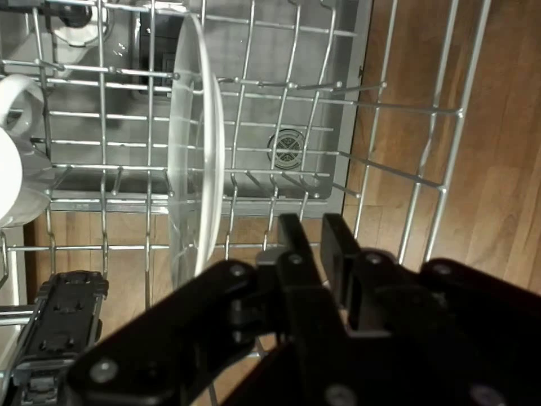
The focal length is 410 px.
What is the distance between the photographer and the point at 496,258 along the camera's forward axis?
131.1 centimetres

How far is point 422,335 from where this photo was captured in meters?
0.090

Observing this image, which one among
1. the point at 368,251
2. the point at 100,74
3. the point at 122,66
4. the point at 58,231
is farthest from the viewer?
the point at 58,231

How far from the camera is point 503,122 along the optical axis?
3.880ft

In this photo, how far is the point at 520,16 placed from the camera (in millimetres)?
1106

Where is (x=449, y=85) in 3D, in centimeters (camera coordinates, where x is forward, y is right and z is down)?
(112.0, 46.8, -30.8)

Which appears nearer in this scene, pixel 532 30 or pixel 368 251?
pixel 368 251

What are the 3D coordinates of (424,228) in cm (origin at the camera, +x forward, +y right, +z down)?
(121.9, 43.9, 7.3)

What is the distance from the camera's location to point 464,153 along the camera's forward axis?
46.61 inches

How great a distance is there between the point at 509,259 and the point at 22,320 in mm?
1362

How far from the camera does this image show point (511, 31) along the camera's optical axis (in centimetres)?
111.3

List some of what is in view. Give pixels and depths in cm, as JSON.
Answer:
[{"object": "floor", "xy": [532, 170], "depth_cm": 124.6}, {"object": "plate dryer", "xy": [460, 112], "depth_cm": 28.3}]

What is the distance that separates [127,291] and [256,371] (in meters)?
1.049

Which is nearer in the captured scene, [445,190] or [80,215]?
[445,190]

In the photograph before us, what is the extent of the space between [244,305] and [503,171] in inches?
51.20

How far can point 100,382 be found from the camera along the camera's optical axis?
0.078 meters

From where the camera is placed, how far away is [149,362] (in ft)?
0.276

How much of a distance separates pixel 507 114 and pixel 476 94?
11.5cm
